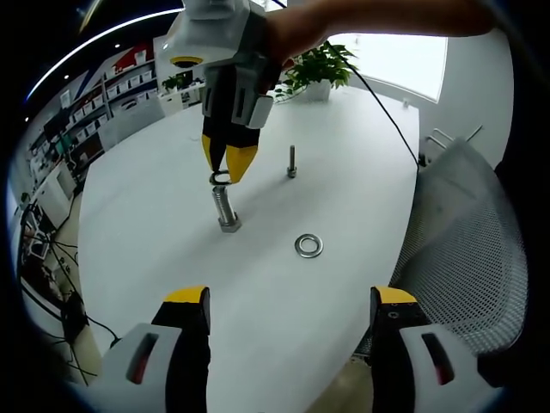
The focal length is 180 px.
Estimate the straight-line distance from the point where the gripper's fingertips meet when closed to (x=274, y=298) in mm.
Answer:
80

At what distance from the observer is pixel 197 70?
2945 mm

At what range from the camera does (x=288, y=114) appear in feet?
2.053

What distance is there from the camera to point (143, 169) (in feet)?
1.269

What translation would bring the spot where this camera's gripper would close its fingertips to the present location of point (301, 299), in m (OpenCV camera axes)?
(0.016, 0.040, 0.068)

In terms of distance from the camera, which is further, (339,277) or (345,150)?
(345,150)

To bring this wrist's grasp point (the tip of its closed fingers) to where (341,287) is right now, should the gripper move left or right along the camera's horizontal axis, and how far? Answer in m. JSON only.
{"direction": "right", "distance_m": 0.064}

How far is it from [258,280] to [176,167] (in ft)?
1.133

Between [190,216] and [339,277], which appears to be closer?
[339,277]

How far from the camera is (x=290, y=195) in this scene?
30.1 centimetres

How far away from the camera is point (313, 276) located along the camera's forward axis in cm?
20.3

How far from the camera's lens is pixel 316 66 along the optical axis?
2.220 feet

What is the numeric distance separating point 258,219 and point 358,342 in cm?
21.1

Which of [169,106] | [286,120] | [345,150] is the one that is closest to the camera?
[345,150]

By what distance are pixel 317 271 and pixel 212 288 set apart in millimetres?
127

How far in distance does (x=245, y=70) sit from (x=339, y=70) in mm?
885

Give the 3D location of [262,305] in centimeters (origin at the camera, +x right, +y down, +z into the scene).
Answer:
(-2.3, 10.2, 17.8)

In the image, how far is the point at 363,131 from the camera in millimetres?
544

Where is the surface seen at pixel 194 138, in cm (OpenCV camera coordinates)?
(-28.3, -23.0, 49.6)

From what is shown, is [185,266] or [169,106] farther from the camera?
[169,106]

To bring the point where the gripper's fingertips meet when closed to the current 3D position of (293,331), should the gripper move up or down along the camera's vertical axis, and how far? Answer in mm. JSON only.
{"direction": "down", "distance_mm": 66}

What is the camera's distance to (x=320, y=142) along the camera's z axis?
45.1 centimetres

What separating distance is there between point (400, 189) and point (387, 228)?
12.9 cm

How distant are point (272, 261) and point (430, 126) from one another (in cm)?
268.5

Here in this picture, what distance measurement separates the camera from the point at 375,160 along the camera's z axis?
0.401 metres

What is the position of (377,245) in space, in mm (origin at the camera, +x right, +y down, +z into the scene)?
(134, 50, 231)

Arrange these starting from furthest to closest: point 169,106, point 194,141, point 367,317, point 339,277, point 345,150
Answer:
point 169,106
point 194,141
point 345,150
point 339,277
point 367,317
